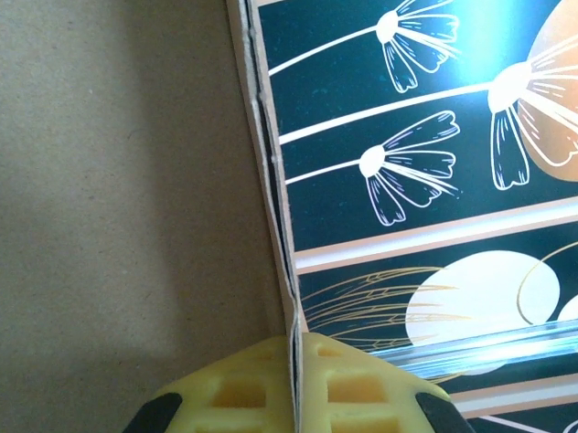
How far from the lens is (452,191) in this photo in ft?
1.569

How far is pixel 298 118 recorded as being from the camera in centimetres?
42.0

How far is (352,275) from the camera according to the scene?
548 mm

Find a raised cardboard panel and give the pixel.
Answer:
(114, 181)

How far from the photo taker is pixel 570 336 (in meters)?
0.610

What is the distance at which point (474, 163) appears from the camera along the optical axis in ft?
1.505

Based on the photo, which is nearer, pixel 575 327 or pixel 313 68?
pixel 313 68

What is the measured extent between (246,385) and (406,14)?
40.4cm

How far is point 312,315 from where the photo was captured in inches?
23.18

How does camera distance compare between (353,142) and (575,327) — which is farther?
(575,327)

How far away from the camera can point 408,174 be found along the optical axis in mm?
464

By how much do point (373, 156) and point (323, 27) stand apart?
15.8 centimetres

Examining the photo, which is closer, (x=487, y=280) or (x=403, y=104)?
(x=403, y=104)

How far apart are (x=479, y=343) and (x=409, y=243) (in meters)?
0.265

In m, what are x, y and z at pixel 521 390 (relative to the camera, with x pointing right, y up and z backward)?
(0.392, -0.293, -0.600)

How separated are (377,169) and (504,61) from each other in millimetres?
178

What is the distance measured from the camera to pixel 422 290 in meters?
0.571

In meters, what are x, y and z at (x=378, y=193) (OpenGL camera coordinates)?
(0.117, 0.031, -0.476)
